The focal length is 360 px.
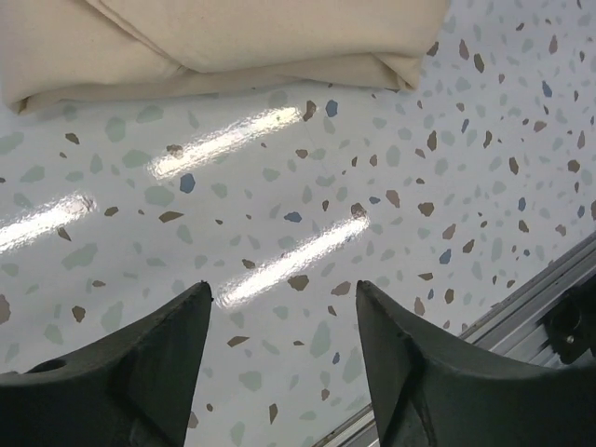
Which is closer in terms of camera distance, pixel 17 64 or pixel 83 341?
pixel 17 64

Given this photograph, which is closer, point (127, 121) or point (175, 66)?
point (175, 66)

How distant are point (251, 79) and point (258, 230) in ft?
0.399

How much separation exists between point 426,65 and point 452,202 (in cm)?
14.2

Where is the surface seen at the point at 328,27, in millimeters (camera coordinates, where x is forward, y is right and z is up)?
(244, 16, 135)

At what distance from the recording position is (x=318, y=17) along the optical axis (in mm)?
240

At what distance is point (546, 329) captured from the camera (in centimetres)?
43.6

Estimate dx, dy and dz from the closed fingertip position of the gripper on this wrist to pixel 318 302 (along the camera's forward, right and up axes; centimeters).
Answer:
(18.7, 2.2, -4.5)

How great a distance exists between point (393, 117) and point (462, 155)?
3.61 inches

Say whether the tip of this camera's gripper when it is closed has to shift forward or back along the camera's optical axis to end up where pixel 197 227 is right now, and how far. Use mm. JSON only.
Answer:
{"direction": "forward", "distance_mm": 149}

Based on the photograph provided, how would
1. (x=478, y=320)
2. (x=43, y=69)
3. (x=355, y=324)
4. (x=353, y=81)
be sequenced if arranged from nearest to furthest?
(x=43, y=69) → (x=353, y=81) → (x=355, y=324) → (x=478, y=320)

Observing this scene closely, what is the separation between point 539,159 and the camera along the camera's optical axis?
422mm

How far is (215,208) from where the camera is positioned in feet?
0.987

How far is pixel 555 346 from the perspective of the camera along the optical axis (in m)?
0.433

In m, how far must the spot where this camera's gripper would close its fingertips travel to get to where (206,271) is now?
0.169

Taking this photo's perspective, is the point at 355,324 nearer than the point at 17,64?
No

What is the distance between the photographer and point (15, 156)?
25.3 cm

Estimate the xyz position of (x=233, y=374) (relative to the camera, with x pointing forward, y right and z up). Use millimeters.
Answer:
(312, -61, -128)

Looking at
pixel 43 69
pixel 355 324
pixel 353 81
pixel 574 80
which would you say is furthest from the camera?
pixel 574 80

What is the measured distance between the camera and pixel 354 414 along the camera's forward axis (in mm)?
353

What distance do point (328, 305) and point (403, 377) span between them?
0.256 m

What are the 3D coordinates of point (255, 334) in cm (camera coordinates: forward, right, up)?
(31.7, -4.2, -9.4)

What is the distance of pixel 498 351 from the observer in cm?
41.1

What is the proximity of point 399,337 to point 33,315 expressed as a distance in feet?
0.924

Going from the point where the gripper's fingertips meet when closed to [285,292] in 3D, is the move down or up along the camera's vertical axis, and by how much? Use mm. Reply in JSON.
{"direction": "down", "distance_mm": 35}

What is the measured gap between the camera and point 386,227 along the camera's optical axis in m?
0.356

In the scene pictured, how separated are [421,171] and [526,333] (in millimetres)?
240
